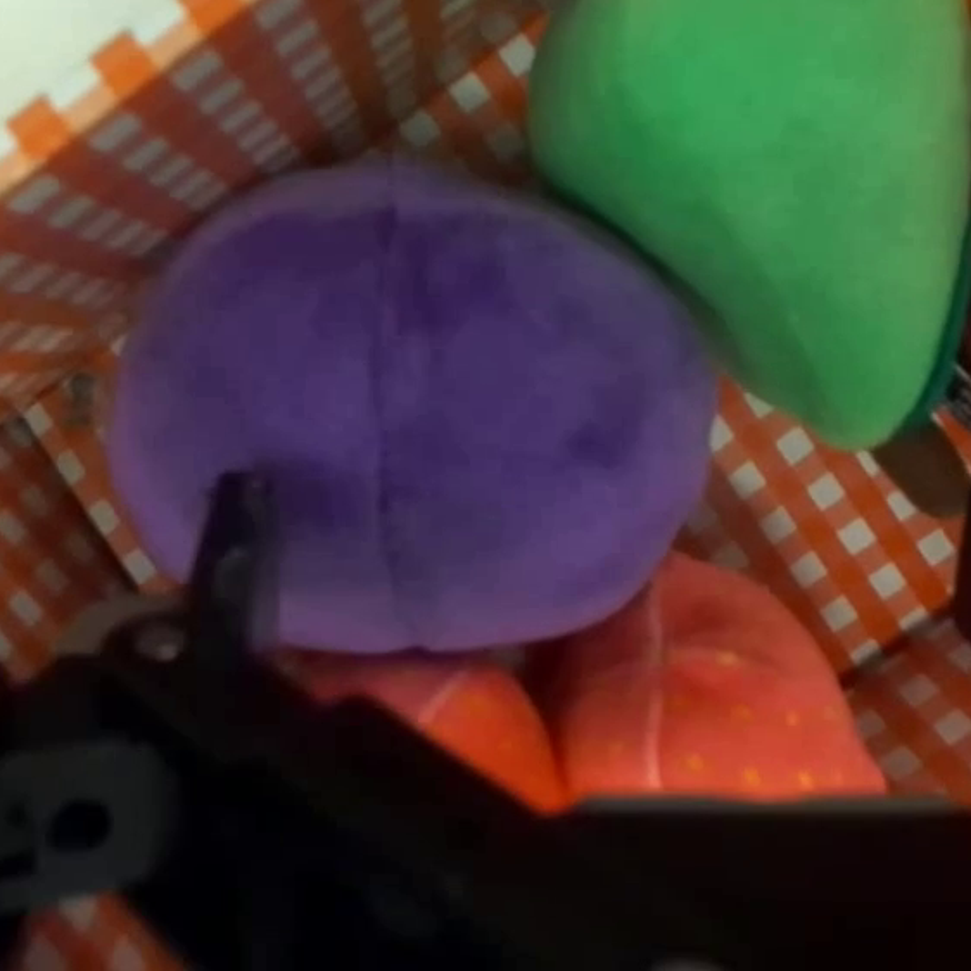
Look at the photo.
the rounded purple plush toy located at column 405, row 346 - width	8 cm
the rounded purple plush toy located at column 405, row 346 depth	16 cm
